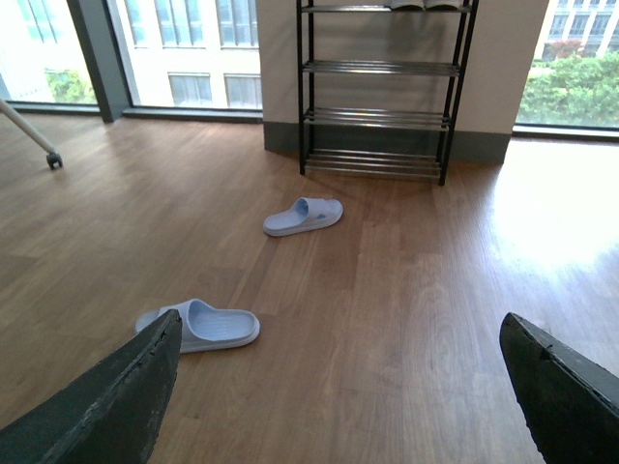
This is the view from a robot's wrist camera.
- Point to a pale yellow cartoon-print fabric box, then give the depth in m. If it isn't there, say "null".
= null
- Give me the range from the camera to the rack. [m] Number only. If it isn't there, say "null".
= 1.30
